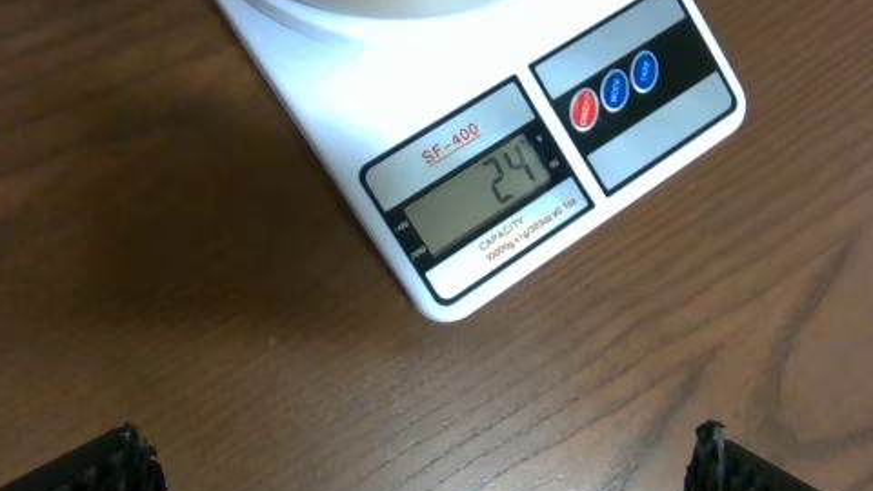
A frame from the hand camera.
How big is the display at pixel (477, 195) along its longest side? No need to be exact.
2in
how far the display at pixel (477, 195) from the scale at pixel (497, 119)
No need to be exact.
1in
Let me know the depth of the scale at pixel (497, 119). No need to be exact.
8in
